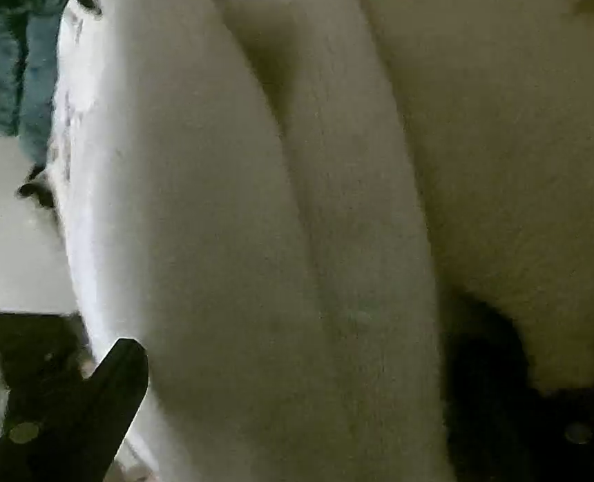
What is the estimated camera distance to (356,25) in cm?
10.3

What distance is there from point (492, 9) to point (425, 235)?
58 millimetres

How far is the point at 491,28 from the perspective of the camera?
77 mm

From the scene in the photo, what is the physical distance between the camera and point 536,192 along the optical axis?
0.082 meters

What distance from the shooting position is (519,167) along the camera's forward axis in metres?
0.083

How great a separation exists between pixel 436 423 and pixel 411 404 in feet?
0.035

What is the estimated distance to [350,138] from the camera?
105mm

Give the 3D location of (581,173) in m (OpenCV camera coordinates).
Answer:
(0.058, -0.013, 0.072)

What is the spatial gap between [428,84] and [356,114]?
0.79 inches

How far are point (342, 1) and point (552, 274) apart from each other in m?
0.089

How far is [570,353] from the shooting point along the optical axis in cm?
8.5

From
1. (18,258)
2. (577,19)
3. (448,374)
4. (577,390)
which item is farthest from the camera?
(18,258)

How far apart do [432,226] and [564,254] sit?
0.037 m

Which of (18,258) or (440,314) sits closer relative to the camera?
(440,314)

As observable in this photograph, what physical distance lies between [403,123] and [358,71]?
18mm

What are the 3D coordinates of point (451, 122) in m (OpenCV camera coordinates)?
(0.037, -0.028, 0.094)

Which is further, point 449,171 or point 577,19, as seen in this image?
point 449,171

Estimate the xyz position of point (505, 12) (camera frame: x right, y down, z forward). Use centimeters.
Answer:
(4.5, -4.9, 7.3)

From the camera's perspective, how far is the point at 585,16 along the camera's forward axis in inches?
2.36

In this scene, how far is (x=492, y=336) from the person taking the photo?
102 mm

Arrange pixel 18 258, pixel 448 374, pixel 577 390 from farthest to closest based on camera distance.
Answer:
pixel 18 258 → pixel 448 374 → pixel 577 390

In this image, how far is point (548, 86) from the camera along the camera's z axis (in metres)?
0.072

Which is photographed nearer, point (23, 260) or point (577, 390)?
point (577, 390)
